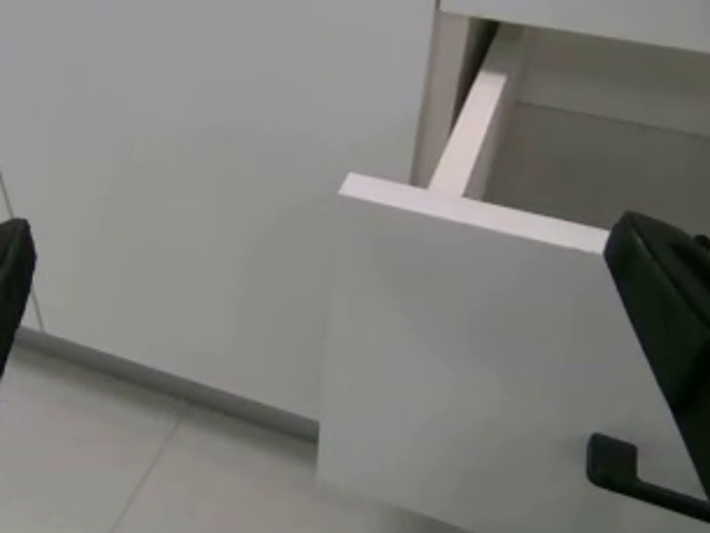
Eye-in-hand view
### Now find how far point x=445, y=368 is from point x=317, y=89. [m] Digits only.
0.243

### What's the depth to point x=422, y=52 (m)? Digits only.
0.491

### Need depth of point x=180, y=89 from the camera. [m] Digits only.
0.556

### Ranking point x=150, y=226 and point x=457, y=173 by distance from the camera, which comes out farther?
point x=150, y=226

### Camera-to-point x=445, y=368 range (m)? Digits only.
0.366

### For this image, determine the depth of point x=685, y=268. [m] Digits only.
0.118

